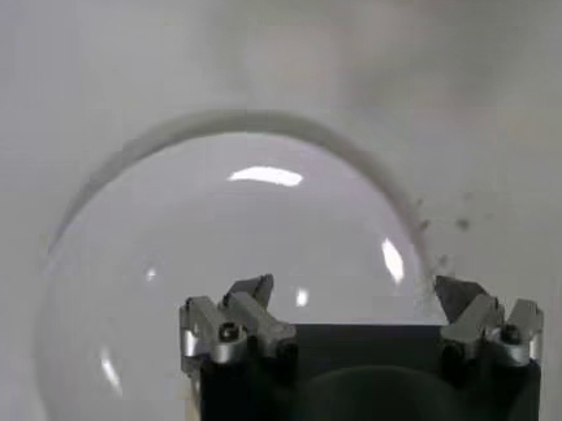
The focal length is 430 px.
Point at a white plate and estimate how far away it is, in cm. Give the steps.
Position in the image: (240, 205)
Endpoints: (36, 334), (390, 203)
Apparent size = sqrt((390 - 36)^2 + (334 - 203)^2) = 377 px
True size ≈ 30.1 cm
Depth = focal length * true size / apparent size = 430 * 30.1 / 377 = 34.3 cm
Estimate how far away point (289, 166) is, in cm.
36.7
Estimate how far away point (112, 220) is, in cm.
33.6
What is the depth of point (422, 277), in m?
0.39
